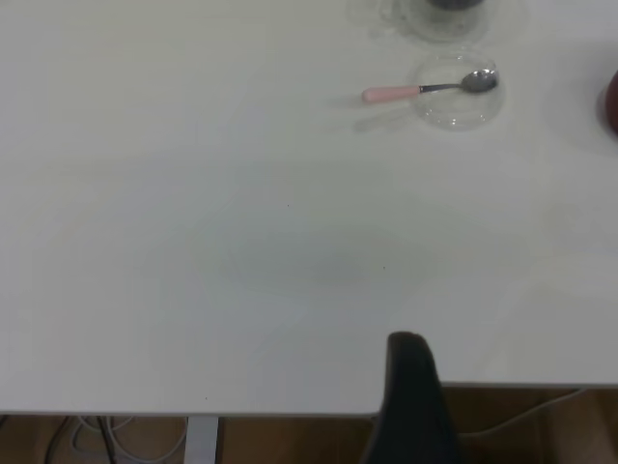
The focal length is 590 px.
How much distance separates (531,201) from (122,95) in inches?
15.42

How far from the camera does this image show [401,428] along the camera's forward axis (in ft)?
0.298

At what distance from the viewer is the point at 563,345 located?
0.464 meters

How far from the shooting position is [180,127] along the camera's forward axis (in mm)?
556

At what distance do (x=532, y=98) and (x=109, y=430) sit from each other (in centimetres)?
98.7

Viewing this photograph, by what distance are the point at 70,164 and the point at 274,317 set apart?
238 mm

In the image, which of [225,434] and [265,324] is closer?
[265,324]

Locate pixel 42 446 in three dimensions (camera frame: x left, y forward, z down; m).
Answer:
(0.528, 1.158, 0.402)

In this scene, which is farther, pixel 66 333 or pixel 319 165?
pixel 319 165

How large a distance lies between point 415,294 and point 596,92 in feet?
0.895

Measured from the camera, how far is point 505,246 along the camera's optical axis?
0.500 m

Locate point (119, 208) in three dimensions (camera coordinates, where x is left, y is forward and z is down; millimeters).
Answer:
(172, 520, -27)

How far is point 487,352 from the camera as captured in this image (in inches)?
18.20

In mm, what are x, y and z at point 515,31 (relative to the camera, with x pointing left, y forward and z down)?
(-200, 600, -209)

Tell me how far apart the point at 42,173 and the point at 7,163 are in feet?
0.113

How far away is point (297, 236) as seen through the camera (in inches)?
19.94

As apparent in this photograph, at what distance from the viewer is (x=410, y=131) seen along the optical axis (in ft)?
1.808

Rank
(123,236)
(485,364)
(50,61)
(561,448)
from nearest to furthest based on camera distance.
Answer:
(485,364) → (123,236) → (50,61) → (561,448)

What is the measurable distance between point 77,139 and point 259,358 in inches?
10.61

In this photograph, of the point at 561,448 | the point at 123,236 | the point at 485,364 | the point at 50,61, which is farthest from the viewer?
the point at 561,448

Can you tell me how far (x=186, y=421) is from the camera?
1.162 metres

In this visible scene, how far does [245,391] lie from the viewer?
0.452 m

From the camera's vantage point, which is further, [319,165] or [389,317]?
[319,165]
